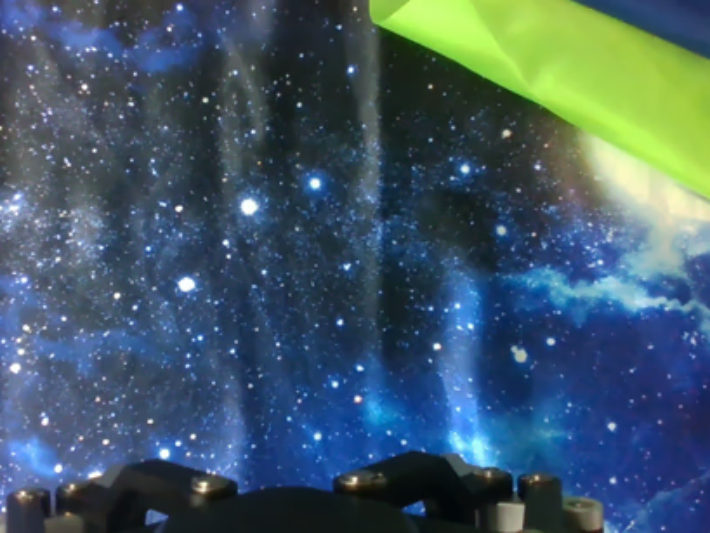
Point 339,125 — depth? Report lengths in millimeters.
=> roughly 424 millimeters
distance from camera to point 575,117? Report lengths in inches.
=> roughly 16.5 inches
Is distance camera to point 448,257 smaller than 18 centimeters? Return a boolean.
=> false
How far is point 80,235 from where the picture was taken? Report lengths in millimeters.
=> roughly 415 millimeters
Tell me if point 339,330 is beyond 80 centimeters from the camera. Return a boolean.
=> false
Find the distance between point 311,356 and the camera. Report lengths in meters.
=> roughly 0.427 meters
